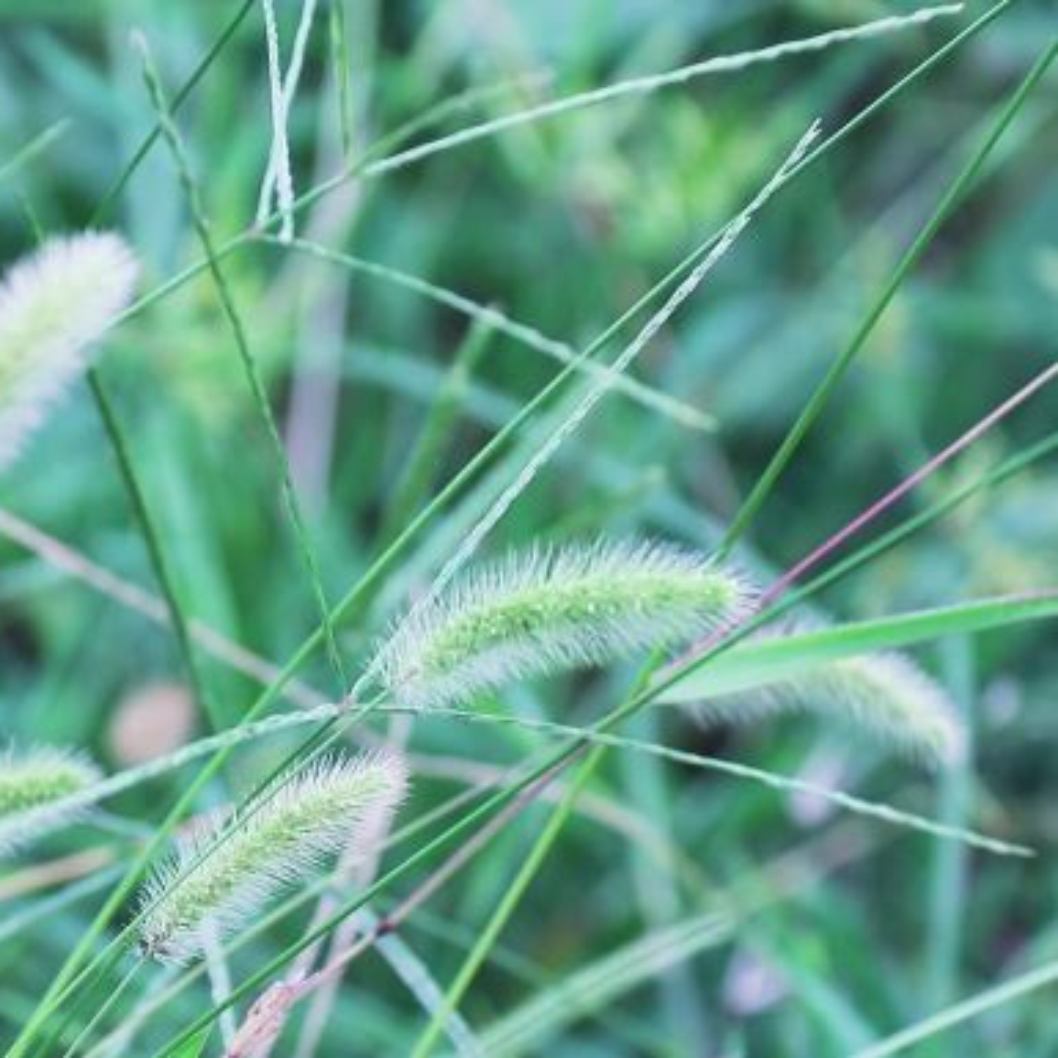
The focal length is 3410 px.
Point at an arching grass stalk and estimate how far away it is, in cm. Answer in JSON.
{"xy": [243, 339], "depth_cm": 46.9}
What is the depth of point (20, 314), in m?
0.506
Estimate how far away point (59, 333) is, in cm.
50.0
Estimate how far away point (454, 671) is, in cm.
44.4
